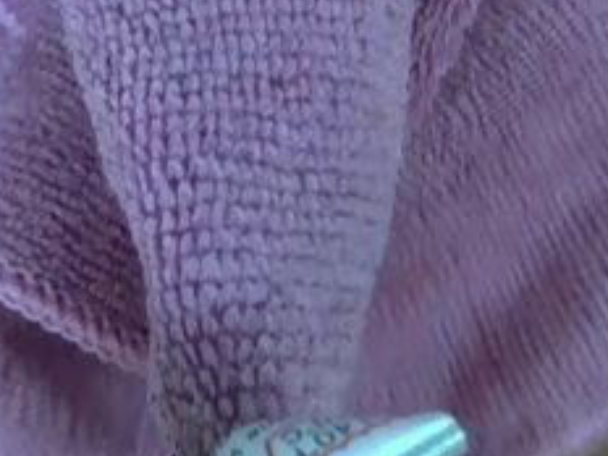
Judging by eye, pixel x=562, y=237 is 12.3 centimeters from the camera.
Judging by eye, pixel x=174, y=148 is 9.1 centimeters from the camera.
Judging by eye, pixel x=11, y=271 is 10.5 centimeters from the camera.
